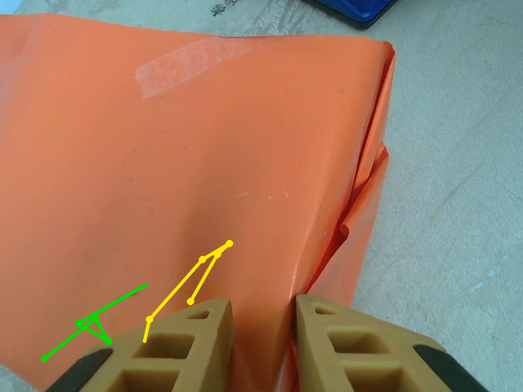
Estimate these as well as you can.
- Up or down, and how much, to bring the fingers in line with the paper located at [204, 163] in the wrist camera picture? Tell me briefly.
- Offset is 3.5 cm up.
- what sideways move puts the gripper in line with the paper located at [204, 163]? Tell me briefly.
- 1.8 cm to the left or so.
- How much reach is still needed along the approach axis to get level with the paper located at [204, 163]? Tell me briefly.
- I'd say 2.8 cm.
